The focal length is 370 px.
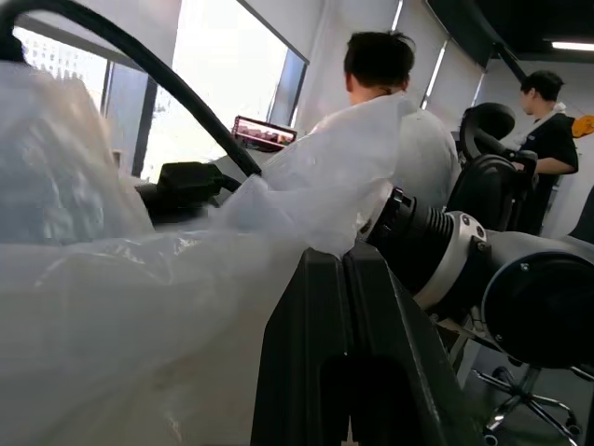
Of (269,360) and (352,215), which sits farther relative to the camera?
(352,215)

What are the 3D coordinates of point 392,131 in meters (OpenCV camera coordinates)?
(0.031, -0.030, 0.119)

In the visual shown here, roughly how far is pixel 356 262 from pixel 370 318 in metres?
0.017

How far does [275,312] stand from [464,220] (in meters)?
0.175

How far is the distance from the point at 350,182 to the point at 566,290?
5.82 inches

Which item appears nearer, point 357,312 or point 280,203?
point 357,312

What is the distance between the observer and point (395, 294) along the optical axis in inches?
2.85

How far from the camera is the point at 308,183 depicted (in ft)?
0.350

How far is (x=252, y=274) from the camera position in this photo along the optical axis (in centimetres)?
9.4

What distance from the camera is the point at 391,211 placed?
19.9cm

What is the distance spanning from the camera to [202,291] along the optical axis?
0.090 metres

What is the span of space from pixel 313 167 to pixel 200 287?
0.156 feet

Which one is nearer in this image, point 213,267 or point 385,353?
point 385,353

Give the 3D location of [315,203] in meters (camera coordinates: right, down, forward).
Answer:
(0.005, -0.005, 0.100)

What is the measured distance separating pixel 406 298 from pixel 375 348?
0.62 inches

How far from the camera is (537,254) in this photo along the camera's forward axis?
188 millimetres

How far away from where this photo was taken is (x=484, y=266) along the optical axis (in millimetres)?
207

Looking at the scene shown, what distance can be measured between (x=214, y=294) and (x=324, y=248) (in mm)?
29

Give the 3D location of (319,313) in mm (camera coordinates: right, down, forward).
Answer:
(4, 16, 66)

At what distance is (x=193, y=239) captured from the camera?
3.80 inches

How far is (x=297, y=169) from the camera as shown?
112 millimetres
